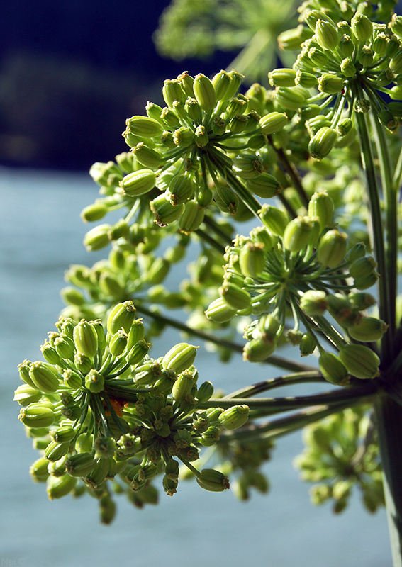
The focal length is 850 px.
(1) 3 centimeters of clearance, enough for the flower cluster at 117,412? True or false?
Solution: False.
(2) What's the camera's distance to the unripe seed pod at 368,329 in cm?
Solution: Its depth is about 14.5 centimeters.
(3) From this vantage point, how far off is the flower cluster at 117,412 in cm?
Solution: 16.1 centimeters.
